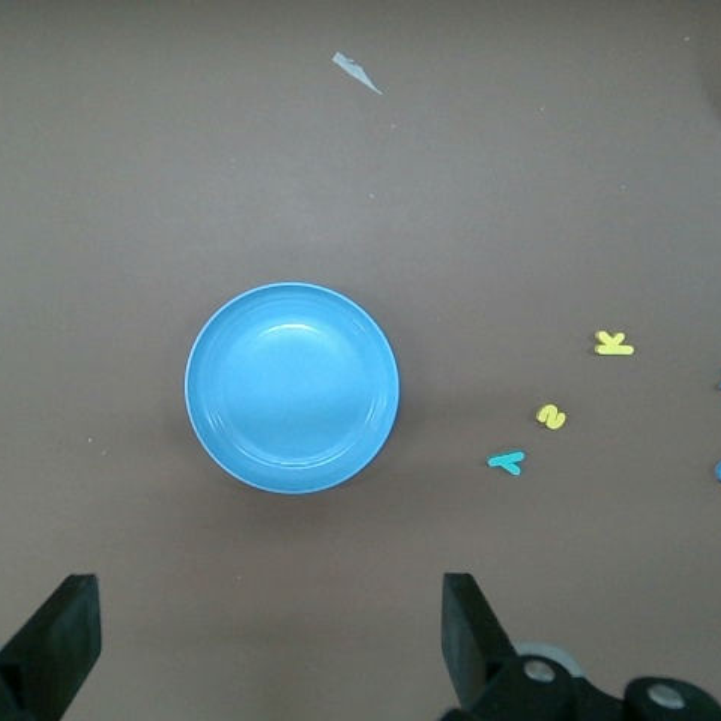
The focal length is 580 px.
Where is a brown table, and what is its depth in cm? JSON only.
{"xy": [3, 224], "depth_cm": 55.0}
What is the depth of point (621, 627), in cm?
58.6
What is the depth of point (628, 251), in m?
0.539
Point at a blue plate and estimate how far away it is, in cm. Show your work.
Pixel: (290, 389)
Opposite edges: (185, 388), (400, 388)
Size in pixels = 400 − 185 = 215 px
Actual size ≈ 19.9 cm
Distance = focal length × actual size ÷ size in pixels = 580 × 19.9 ÷ 215 = 53.7 cm
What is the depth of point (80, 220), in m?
0.548
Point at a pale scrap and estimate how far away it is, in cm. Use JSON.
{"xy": [355, 71], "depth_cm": 52.5}
